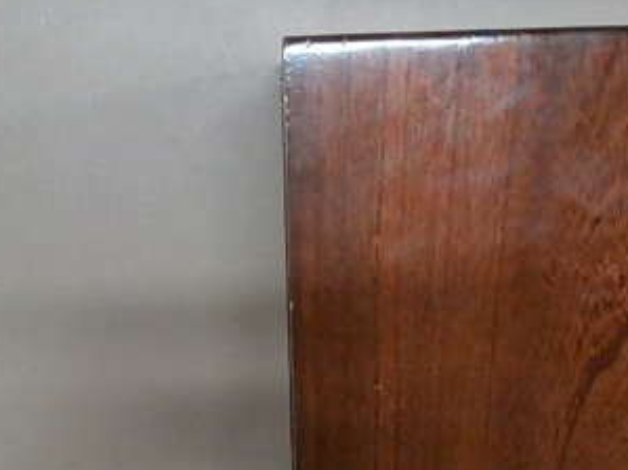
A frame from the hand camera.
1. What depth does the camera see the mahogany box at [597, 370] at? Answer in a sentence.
The distance from the camera to the mahogany box at [597, 370] is 0.366 m.
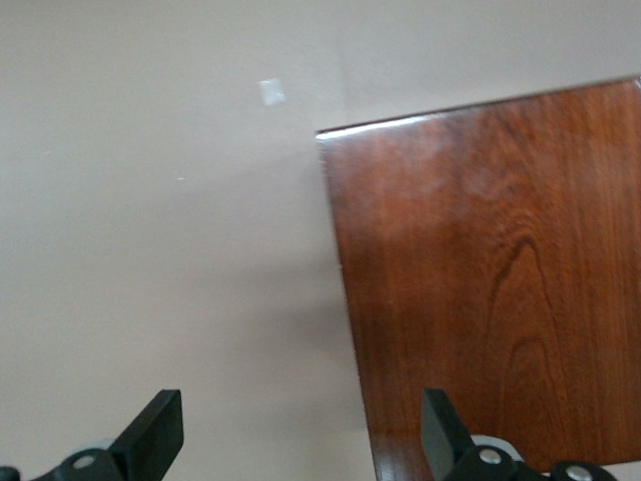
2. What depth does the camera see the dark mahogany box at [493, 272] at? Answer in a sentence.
The distance from the camera to the dark mahogany box at [493, 272] is 0.343 m.
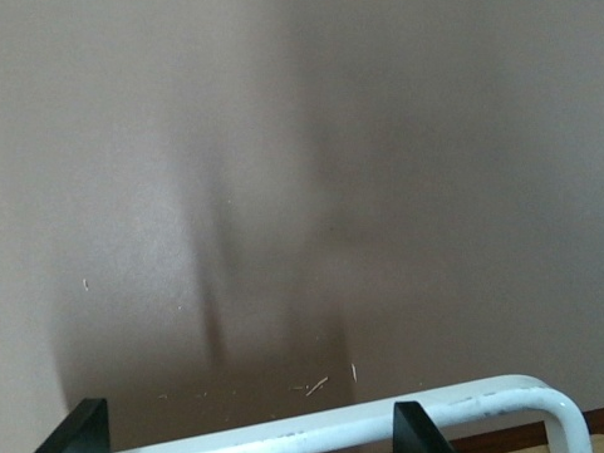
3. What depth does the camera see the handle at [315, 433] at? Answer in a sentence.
The distance from the camera to the handle at [315, 433] is 0.150 m.
